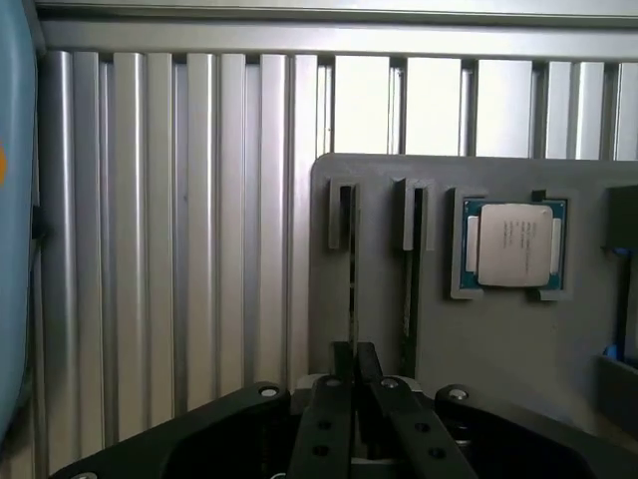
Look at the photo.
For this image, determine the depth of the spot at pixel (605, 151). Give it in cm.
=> That's 22.1 cm.
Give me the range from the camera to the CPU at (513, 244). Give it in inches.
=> About 7.9 in from the camera.
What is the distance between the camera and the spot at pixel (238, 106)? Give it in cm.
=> The depth is 21.6 cm.
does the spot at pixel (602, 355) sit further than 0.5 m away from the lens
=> No
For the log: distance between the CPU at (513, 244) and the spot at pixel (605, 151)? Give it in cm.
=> About 8.6 cm.
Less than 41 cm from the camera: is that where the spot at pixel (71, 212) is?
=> Yes
